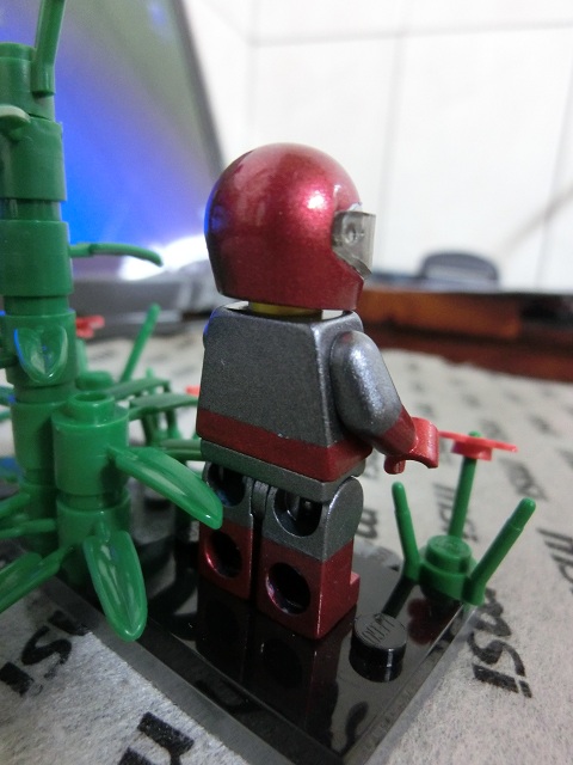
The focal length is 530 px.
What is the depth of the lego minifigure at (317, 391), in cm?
5.2
